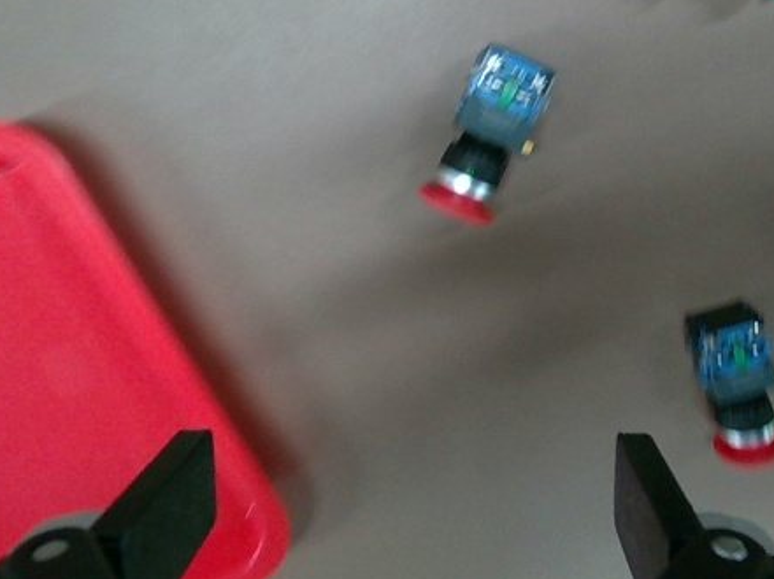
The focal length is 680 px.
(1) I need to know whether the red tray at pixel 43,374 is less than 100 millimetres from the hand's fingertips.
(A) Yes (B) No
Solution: (B)
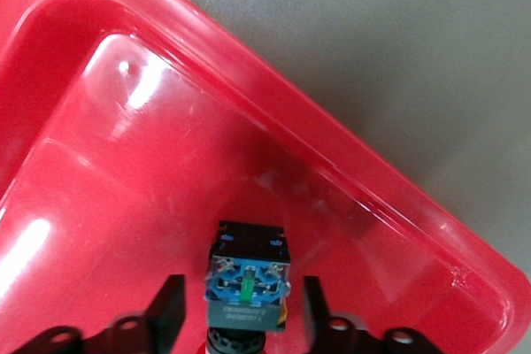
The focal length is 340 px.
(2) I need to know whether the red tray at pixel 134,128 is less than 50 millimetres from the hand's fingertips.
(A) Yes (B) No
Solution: (B)
